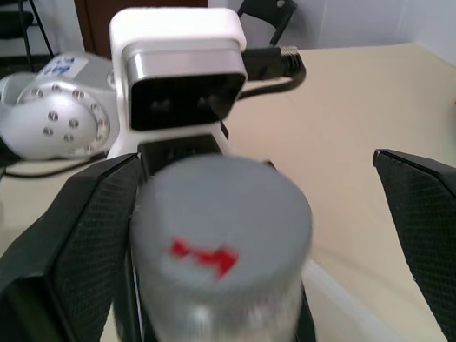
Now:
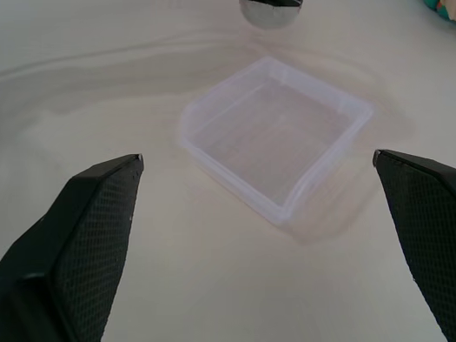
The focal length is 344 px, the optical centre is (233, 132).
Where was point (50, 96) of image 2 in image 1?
hidden
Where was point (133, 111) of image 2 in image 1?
hidden
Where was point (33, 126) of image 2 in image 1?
hidden
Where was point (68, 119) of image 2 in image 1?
hidden
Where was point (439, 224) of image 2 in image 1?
on the gripper
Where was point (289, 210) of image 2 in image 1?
out of view
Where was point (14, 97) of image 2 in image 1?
hidden
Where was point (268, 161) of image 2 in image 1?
out of view
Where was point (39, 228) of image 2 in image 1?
on the gripper
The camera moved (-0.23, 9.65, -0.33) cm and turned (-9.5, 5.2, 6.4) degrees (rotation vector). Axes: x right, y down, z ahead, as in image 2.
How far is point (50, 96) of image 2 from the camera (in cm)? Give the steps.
Match in image 1: hidden, so can't triangulate
Estimated depth ~ 30.9 cm
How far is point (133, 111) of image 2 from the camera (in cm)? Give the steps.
Match in image 1: hidden, so can't triangulate
Estimated depth ~ 29.6 cm
